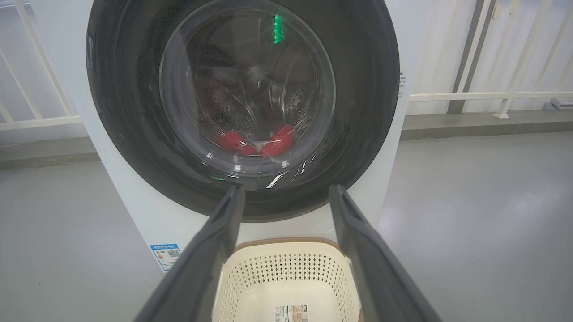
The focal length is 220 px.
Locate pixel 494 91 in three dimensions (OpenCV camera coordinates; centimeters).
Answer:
(133.5, -41.5, 133.5)

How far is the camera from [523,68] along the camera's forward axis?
1.229 m

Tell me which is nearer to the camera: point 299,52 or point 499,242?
point 299,52

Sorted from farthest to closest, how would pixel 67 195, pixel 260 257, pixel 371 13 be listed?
1. pixel 67 195
2. pixel 260 257
3. pixel 371 13

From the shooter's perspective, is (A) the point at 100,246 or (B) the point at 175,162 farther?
(A) the point at 100,246

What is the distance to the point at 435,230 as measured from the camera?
701mm

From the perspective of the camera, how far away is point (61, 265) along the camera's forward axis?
65.3cm

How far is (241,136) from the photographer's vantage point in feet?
1.659

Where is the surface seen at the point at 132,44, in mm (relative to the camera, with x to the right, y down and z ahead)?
(-218, -160, 303)

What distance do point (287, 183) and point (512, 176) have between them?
43.07 inches

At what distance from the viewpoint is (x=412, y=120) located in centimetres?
135.9

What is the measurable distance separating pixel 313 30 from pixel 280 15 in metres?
0.056

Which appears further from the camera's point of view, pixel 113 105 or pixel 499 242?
pixel 499 242

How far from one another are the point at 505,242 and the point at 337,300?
1.879 feet

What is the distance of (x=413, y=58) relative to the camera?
14.63 inches

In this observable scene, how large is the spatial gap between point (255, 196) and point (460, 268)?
60.8 centimetres

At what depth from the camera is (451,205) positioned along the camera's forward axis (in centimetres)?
79.4

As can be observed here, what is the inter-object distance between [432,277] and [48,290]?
42.44 inches

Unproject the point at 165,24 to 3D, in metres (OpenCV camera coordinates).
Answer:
(-0.175, -0.192, 0.311)

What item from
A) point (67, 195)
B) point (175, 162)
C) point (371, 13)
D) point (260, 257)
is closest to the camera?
point (371, 13)

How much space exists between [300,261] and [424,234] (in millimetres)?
431

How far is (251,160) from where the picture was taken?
50.1 cm

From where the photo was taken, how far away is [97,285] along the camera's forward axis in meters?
0.599
